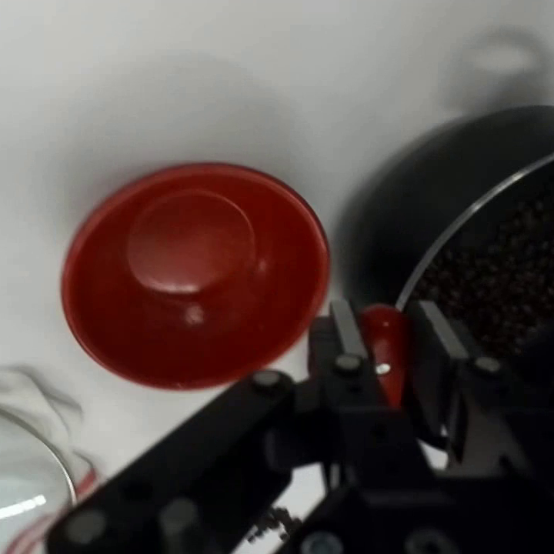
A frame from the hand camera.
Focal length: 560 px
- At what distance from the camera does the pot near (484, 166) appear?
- About 306 millimeters
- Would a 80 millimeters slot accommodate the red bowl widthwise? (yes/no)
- No
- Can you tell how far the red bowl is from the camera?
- About 393 millimeters
